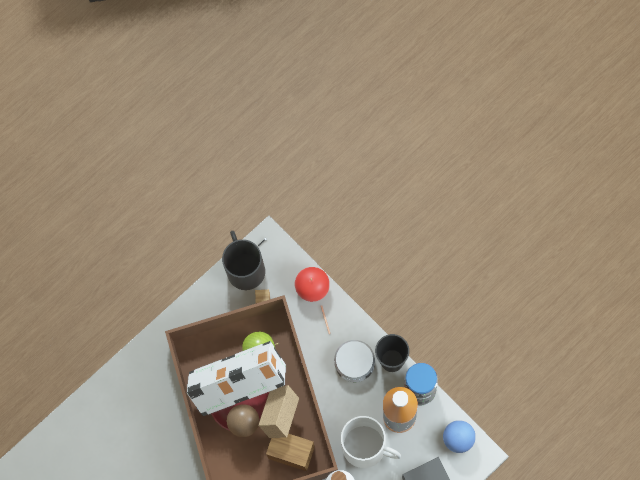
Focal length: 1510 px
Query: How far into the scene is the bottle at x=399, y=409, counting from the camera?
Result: 2.97 metres
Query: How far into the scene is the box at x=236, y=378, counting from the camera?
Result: 3.03 metres
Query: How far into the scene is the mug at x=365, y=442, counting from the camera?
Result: 3.12 metres
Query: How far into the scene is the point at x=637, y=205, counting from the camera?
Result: 4.06 metres
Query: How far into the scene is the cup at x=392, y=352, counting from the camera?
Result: 3.18 metres
